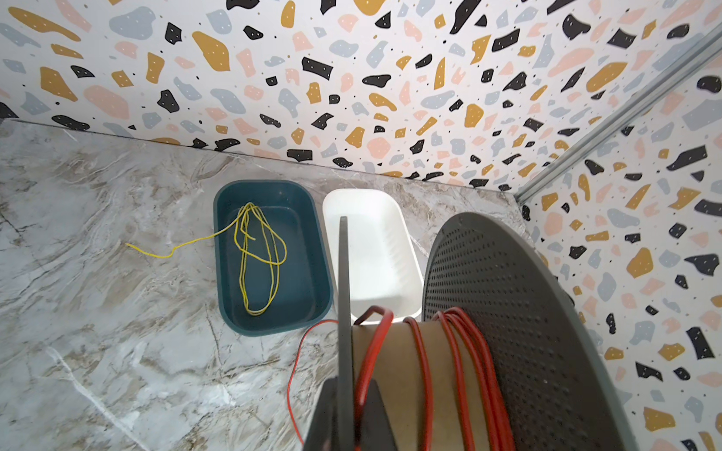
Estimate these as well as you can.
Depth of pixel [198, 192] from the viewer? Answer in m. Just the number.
0.523
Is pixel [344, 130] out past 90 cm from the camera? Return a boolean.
false
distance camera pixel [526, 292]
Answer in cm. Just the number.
10.1
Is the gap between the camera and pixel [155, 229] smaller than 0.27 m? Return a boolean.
false
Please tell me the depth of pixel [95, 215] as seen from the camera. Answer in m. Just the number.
0.445
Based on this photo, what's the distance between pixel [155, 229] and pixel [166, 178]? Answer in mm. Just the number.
96
